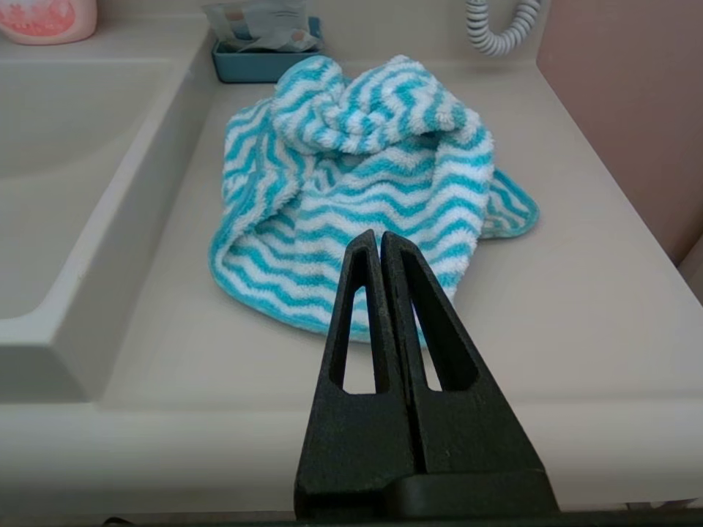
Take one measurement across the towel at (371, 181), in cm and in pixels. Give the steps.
Real size ≈ 19.1 cm
Opposite edges: (238, 300), (461, 101)
Size in pixels = √((461 - 238)² + (300 - 101)²) = 299 px
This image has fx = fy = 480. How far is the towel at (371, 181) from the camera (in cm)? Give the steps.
Distance from the camera = focal length · real size / size in pixels = 480 · 19.1 / 299 = 30.7 cm
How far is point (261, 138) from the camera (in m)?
0.368
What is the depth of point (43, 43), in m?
0.443
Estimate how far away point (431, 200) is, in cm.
31.0
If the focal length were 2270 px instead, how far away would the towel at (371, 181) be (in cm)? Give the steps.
Distance from the camera = focal length · real size / size in pixels = 2270 · 19.1 / 299 = 145.0 cm
